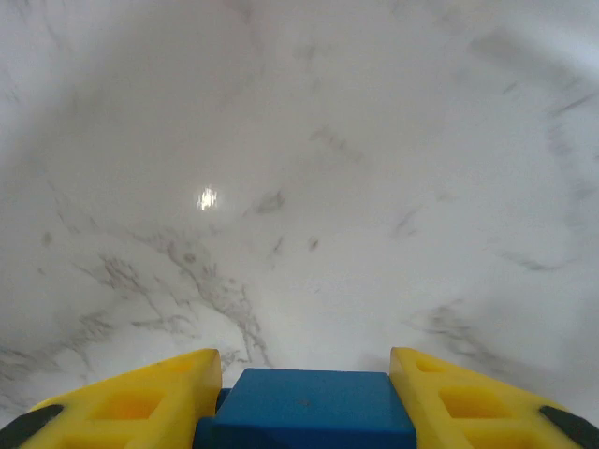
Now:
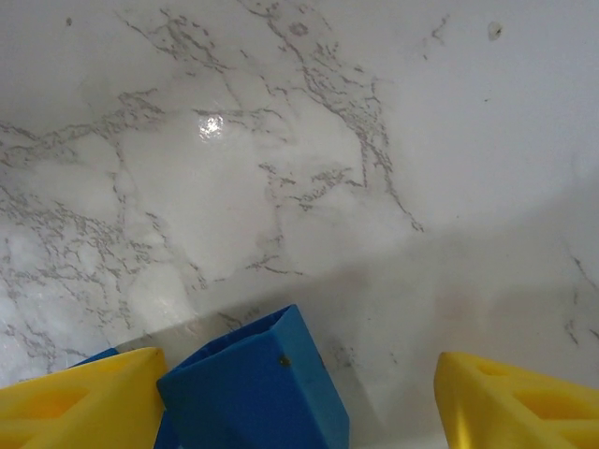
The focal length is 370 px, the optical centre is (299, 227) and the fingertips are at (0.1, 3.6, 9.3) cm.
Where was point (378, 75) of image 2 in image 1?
[245, 282]
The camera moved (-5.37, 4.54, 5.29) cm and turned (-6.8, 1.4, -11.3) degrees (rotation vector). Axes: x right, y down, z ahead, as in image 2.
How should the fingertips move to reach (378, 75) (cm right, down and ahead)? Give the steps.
In image 1: (245, 282)
Lens distortion: small
With the camera's turn undone = (245, 282) rotated by (6.8, -1.4, 11.3) degrees = (231, 226)
Disparity in y = 226 − 75 = 151 px
Pixels from centre = 226 − 227 = -1 px
Depth = (focal length × move down − pixels from centre × move ahead) / disparity = (370 × 4.54 − (-1) × 5.29) / 151 = (1679.8 − (-5.29)) / 151 = 1685.09 / 151 = 11.2 cm
Right of the camera = (x − centre x) × depth / focal length = (378 − 299) × 11.2 / 370 = 2.4 cm
Down from the camera = (y − centre y) × depth / focal length = (75 − 227) × 11.2 / 370 = -4.6 cm
From the fingertips = (right, down, depth) − fingertips = (2.4, -4.6, 11.2) − (0.1, 3.6, 9.3) = (2.3, -8.2, 1.9) cm
Between the fingers? no
